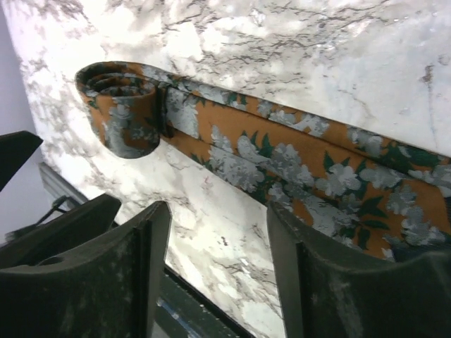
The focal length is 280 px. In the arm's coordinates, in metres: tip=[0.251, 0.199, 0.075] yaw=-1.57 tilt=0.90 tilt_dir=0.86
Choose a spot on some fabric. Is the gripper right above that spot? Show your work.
Fabric: at (375, 191)
Where the gripper would land: (273, 180)
Gap right in the image ≈ 0.063 m
Gap up in the image ≈ 0.011 m, after correcting for the viewing angle (in raw pixels, the point is below the landing spot)
Image right, in the arm's axes = (cos(yaw), sin(yaw)) = (cos(-1.57), sin(-1.57)) = (0.001, -1.000)
Image up, in the arm's axes = (-sin(yaw), cos(yaw)) = (1.000, 0.001)
Move = gap right * image right + gap up * image up = 0.063 * (0.001, -1.000) + 0.011 * (1.000, 0.001) = (0.011, -0.063) m
Target = tip + move = (0.251, 0.199) + (0.011, -0.063) = (0.262, 0.136) m
Length of the move = sqrt(0.011^2 + (-0.063)^2) = 0.064 m
Lined up (within 0.02 m)? 0.064 >= 0.02, so no
